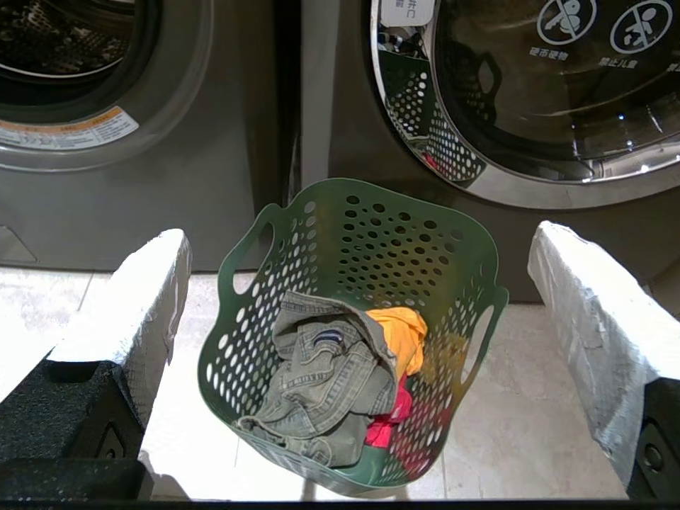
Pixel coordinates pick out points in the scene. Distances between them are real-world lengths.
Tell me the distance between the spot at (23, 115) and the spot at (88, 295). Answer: approximately 0.369 meters
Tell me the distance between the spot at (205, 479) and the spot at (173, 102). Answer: approximately 0.568 meters
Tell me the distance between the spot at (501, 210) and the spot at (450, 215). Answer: approximately 0.094 meters
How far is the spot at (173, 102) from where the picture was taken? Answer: approximately 0.603 meters
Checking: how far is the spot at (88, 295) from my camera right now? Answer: approximately 0.869 meters
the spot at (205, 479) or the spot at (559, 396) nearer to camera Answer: the spot at (205, 479)
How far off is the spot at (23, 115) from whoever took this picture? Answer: approximately 0.630 meters
